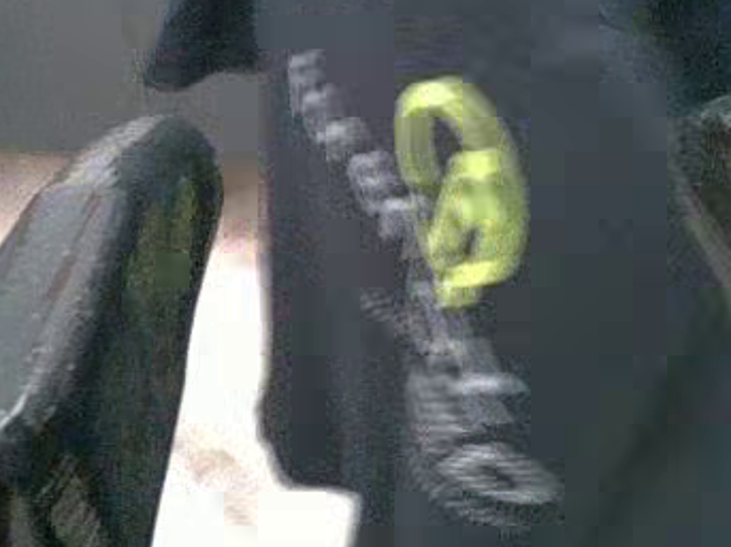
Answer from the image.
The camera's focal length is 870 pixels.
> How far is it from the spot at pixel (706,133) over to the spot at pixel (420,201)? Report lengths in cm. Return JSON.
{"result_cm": 23.4}
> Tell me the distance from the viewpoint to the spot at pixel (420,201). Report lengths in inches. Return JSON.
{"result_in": 13.0}
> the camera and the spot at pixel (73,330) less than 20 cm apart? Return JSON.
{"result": true}
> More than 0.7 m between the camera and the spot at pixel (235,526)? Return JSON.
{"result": true}
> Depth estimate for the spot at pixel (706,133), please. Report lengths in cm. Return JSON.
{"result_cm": 9.7}
